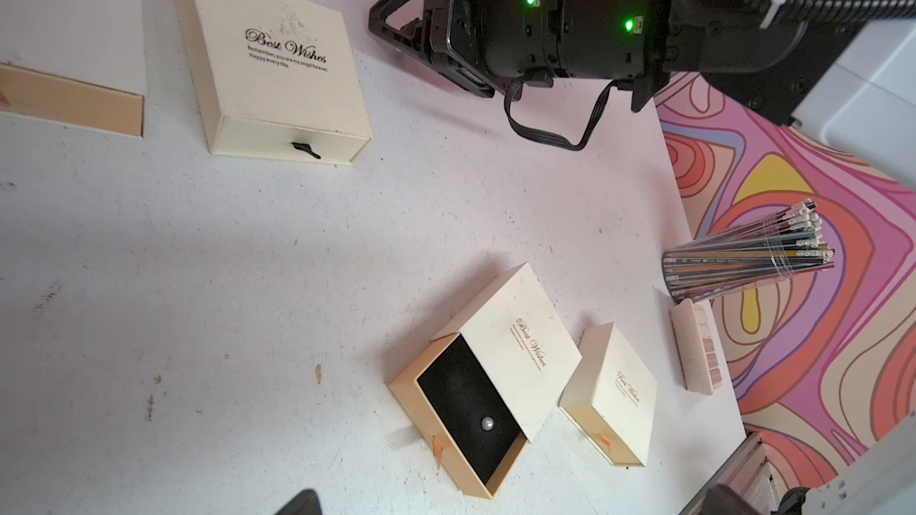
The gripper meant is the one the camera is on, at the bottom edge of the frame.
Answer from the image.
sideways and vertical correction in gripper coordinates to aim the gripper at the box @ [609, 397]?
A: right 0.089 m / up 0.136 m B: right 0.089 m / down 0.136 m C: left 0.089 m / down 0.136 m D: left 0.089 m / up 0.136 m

B

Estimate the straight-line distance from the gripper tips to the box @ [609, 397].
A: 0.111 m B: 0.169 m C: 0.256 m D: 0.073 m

C

